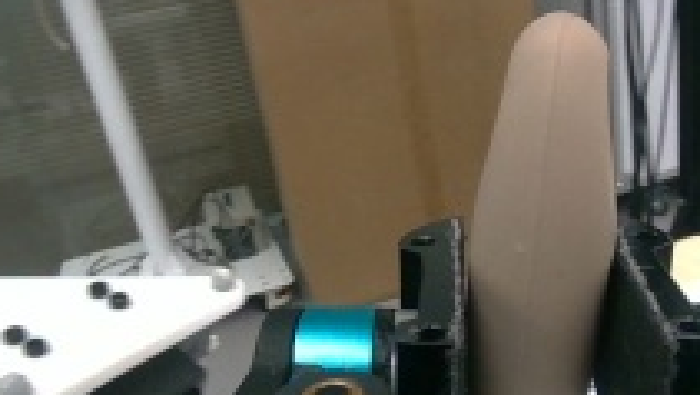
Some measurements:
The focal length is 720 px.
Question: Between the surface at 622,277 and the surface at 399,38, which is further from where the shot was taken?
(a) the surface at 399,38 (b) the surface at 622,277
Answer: (a) the surface at 399,38

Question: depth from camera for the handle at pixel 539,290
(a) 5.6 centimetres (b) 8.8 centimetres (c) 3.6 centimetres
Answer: (b) 8.8 centimetres

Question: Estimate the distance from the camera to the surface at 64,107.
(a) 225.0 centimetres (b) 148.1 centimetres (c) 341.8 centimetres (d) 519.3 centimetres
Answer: (a) 225.0 centimetres

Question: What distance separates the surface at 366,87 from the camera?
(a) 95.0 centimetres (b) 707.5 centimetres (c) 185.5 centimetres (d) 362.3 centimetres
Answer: (c) 185.5 centimetres

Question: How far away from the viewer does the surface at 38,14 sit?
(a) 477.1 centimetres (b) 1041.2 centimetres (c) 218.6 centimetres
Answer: (c) 218.6 centimetres

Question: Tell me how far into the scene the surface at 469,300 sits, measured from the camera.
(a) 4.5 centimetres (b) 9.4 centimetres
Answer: (b) 9.4 centimetres

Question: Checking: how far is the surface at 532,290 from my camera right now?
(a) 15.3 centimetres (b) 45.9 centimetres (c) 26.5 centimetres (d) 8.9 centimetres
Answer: (d) 8.9 centimetres

